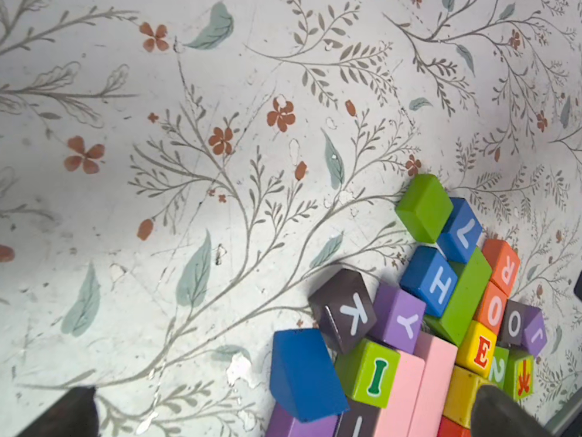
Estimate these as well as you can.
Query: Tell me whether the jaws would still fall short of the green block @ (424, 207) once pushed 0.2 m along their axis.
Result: no
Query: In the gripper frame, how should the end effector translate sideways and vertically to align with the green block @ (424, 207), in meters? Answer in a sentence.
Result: The gripper should go 0.077 m to the right and 0.036 m down.
